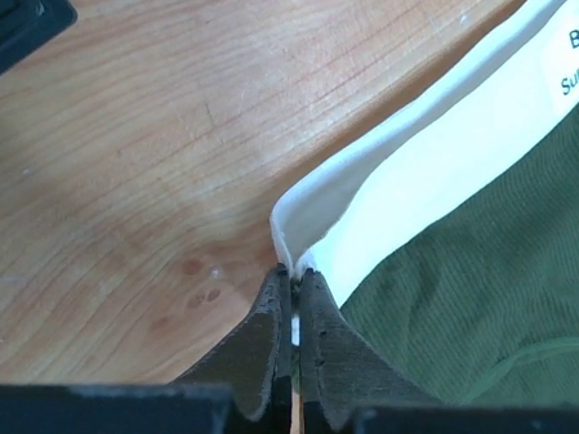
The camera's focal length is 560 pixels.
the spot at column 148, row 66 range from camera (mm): 138
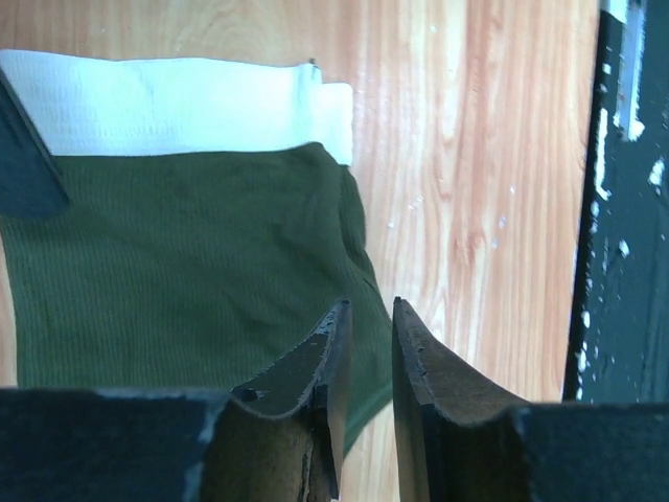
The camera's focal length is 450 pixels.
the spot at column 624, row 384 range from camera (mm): 234
